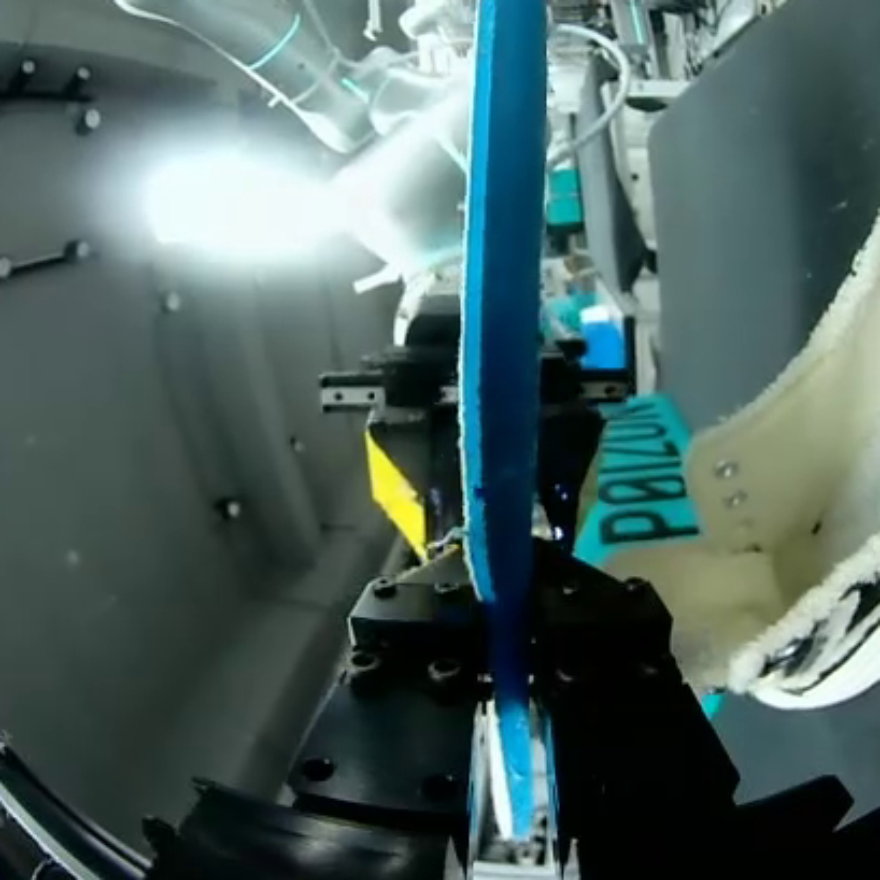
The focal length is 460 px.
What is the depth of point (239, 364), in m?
2.731
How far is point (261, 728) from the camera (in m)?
1.860
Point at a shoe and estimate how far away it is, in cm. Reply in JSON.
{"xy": [846, 491], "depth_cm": 16.9}
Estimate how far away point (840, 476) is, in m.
0.167
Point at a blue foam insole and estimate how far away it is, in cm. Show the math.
Pixel: (502, 341)
Edge pixels: (460, 398), (538, 399)
Size in the image = √((538 − 460)² + (399 − 398)²) = 78 px
Real size ≈ 1.2 cm
Distance = focal length × real size / size in the image = 460 × 1.2 / 78 = 7.1 cm
